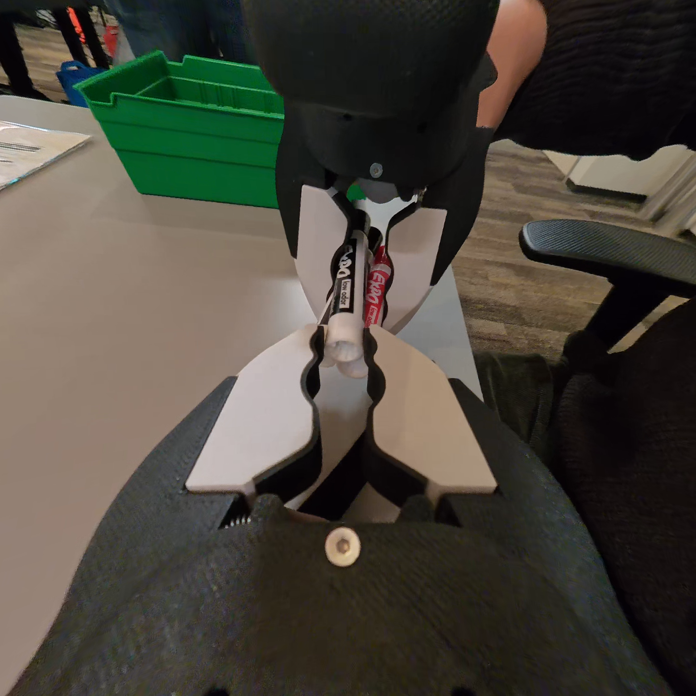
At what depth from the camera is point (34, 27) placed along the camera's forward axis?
358.1cm

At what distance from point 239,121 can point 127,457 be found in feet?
1.05

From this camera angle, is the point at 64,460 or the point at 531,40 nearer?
the point at 531,40

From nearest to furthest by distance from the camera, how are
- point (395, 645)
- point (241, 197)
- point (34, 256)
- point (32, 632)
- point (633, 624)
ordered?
point (395, 645)
point (32, 632)
point (633, 624)
point (34, 256)
point (241, 197)

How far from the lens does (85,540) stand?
0.15 metres

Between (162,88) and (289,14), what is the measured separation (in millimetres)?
536

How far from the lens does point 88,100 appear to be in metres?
0.28

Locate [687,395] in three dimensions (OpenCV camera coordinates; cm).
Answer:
(22.4, 3.1, 19.2)

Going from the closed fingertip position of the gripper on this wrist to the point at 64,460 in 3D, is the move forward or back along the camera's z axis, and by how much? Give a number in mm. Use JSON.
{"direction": "forward", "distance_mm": 30}

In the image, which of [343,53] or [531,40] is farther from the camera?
[531,40]

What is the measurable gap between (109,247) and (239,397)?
0.32 metres

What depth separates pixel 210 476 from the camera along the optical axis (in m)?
0.07

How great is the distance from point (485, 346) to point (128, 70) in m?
1.30

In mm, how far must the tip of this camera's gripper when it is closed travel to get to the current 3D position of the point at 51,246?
336

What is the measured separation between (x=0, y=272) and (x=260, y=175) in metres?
0.26

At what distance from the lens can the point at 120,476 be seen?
0.569 ft

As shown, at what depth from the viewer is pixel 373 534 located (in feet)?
0.17

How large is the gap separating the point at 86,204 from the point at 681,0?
507 millimetres

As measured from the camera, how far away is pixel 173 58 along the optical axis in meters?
0.69

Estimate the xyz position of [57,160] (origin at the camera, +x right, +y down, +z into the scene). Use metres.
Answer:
(-0.388, -0.250, 0.390)

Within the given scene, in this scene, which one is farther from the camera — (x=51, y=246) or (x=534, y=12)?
(x=51, y=246)

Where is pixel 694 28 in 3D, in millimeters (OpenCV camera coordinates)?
(182, -168, 153)

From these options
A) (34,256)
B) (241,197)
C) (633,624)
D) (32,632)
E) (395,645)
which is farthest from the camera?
(241,197)

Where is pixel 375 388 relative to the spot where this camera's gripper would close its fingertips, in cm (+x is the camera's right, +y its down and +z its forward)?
(1.1, 2.3, -4.4)

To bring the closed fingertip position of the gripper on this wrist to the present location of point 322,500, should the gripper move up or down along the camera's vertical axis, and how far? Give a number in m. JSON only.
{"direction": "down", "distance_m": 0.099}

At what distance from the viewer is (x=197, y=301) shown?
26.6 cm

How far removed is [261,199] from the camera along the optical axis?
0.37 m
